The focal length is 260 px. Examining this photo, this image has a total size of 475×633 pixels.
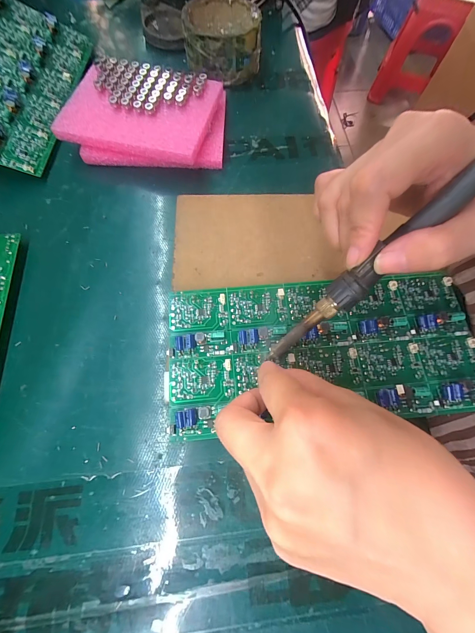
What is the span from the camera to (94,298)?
0.219 m

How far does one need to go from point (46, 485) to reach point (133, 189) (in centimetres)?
25.1

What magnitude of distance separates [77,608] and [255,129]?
0.414 meters

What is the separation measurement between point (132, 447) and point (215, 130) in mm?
304

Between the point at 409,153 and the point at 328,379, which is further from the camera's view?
the point at 328,379

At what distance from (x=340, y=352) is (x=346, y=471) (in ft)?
0.370

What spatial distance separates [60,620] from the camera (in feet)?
0.489

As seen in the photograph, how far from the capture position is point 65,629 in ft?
0.487

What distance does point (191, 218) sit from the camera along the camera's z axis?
0.246 metres

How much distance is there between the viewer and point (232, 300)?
0.206 m

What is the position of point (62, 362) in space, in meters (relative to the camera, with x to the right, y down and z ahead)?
(-0.134, 0.035, 0.200)

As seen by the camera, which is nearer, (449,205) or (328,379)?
(449,205)

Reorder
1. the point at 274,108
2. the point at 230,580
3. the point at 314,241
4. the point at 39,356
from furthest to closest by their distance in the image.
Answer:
the point at 274,108 > the point at 314,241 > the point at 39,356 > the point at 230,580

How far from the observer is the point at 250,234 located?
0.799ft

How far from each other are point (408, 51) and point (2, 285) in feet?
5.899

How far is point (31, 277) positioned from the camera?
226 millimetres

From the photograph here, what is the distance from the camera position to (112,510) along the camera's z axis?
16.9cm

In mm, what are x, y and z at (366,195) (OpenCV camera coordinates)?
(60, -56, 122)

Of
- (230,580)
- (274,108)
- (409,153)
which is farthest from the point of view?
(274,108)

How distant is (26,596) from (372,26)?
74.72 inches

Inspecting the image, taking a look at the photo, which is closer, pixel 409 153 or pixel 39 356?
pixel 409 153

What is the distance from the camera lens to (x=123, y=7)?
34.2 centimetres

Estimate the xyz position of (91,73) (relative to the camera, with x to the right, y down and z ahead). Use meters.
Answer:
(-0.146, -0.243, 0.262)
